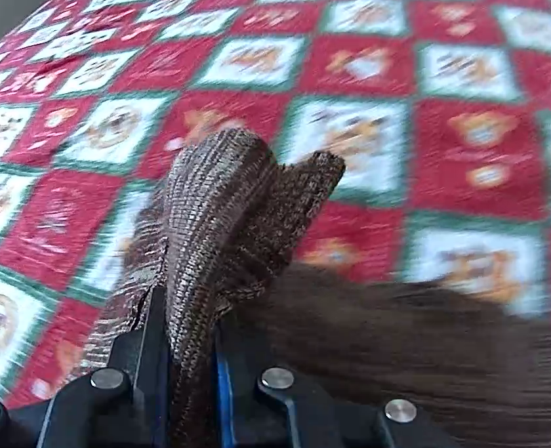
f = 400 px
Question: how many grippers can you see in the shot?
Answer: Just one

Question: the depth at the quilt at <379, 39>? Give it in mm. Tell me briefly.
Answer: The z-distance from the camera to the quilt at <379, 39> is 333 millimetres.

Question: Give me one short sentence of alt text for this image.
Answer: A black gripper pinches a fold of brown knitted fabric above a red and white checkered cloth.

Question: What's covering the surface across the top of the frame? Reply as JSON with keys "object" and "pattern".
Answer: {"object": "patterned cloth", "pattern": "checkered squares with small printed figures"}

